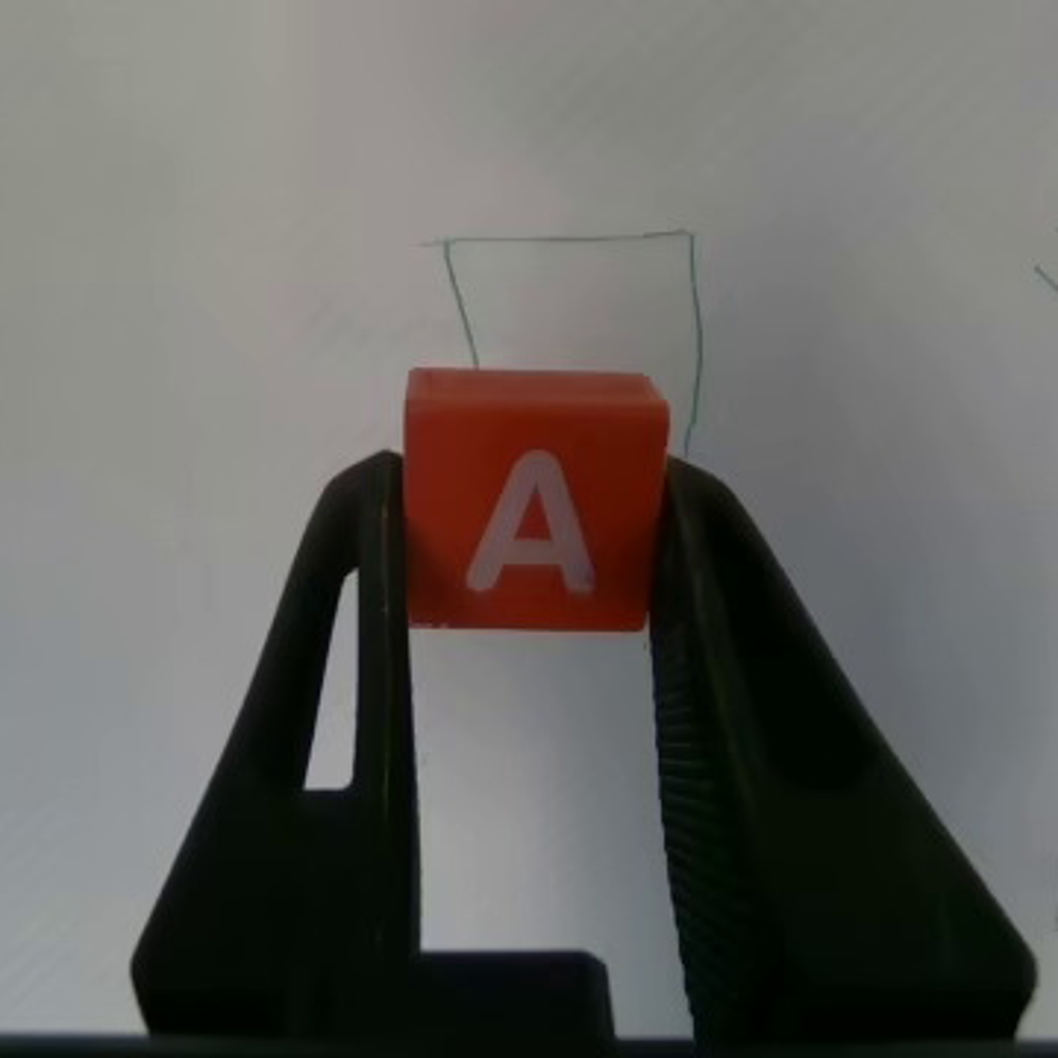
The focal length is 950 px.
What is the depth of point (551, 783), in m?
0.221
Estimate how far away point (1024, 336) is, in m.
0.187
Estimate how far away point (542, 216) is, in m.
0.186
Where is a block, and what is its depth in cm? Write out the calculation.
Pixel: (530, 442)
Opposite edges: (532, 626), (538, 370)
Apparent size = √((538 - 532)² + (626 - 370)²) = 256 px
Physical size ≈ 3.1 cm
Distance = focal length × physical size / apparent size = 950 × 3.1 / 256 = 11.5 cm
